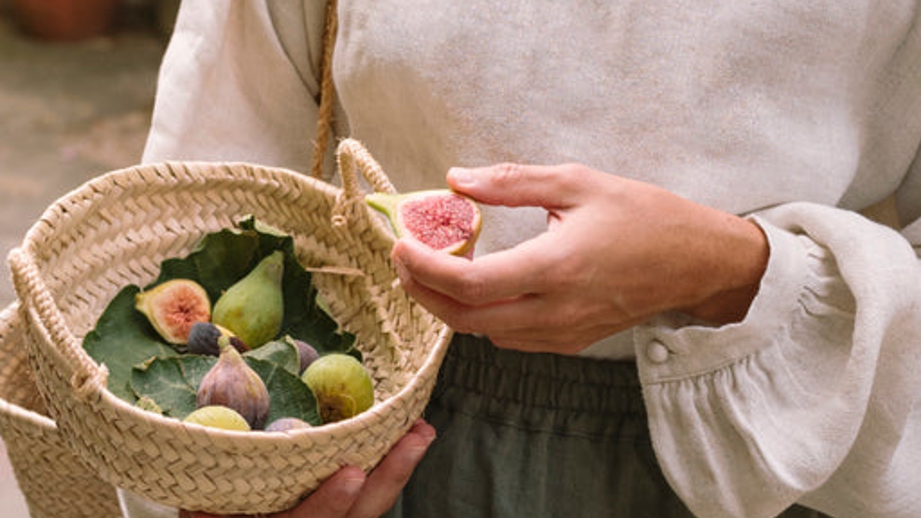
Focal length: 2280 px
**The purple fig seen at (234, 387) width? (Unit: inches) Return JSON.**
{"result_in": 1.4}

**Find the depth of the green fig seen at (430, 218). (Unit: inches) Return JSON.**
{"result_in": 41.9}

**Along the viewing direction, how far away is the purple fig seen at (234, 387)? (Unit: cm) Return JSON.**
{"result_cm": 107.6}

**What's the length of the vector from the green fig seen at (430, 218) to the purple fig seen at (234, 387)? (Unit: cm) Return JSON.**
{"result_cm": 12.3}

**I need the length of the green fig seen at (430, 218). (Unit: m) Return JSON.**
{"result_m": 0.056}

